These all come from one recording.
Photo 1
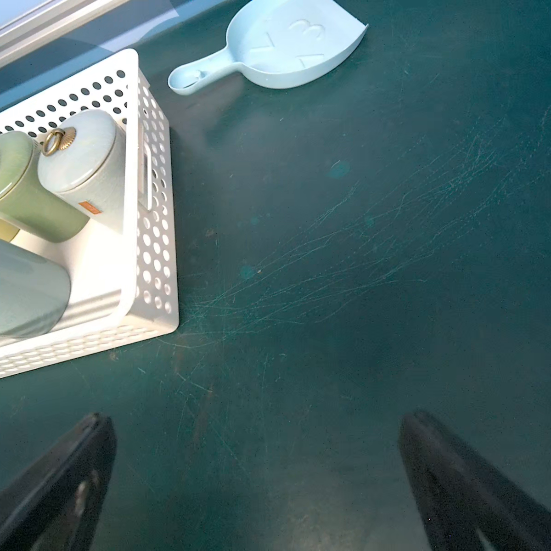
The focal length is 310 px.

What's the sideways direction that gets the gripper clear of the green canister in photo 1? Right
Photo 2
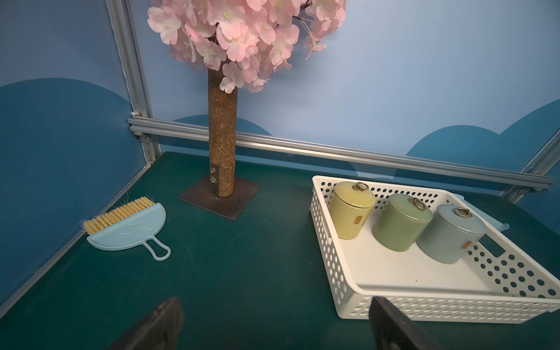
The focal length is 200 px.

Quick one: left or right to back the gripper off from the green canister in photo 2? Left
